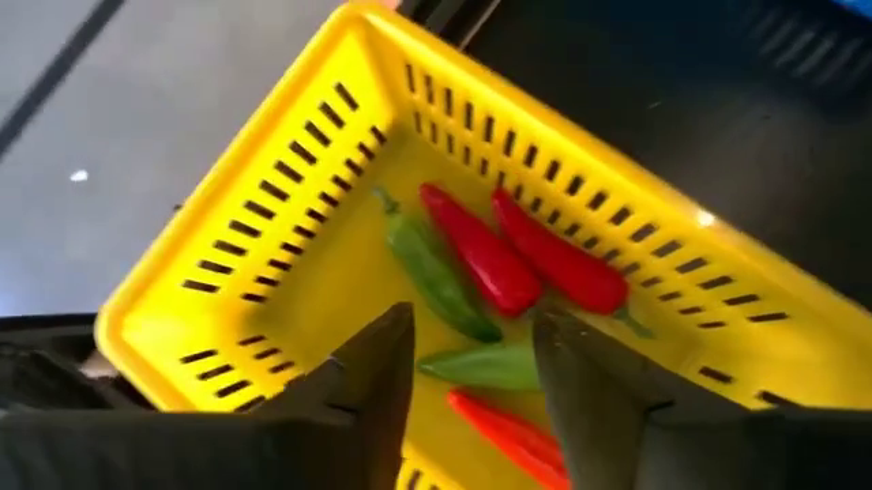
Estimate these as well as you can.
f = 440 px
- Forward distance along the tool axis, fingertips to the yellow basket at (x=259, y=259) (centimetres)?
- The yellow basket at (x=259, y=259): 3.7 cm.
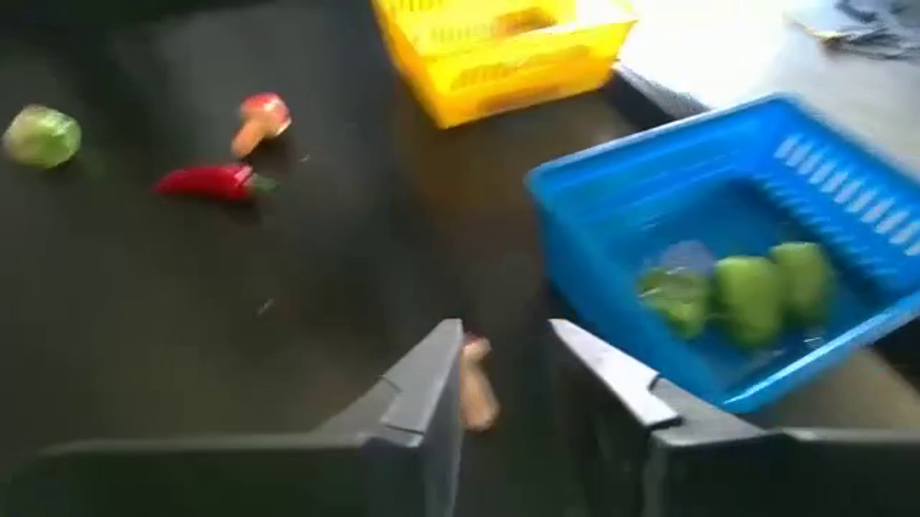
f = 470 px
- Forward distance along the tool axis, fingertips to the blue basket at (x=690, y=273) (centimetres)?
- The blue basket at (x=690, y=273): 9.7 cm.
